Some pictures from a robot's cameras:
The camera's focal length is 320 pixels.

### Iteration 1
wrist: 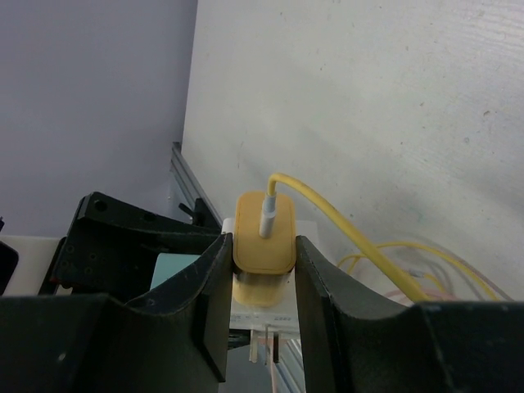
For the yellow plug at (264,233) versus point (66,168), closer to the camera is the yellow plug at (264,233).
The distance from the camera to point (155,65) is 614 millimetres.

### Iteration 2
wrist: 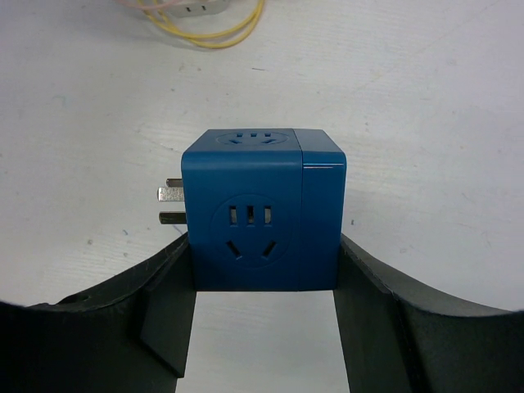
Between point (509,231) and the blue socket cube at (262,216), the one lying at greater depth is point (509,231).
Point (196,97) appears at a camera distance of 258 millimetres.
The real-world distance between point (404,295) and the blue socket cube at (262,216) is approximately 56 millimetres.
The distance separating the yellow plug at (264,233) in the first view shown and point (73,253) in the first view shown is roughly 146 millimetres.
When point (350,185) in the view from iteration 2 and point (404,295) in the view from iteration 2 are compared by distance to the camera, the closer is point (404,295) in the view from iteration 2.
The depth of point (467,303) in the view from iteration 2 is 70 millimetres.
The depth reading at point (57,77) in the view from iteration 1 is 551 millimetres.
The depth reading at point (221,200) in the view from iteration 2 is 115 millimetres.
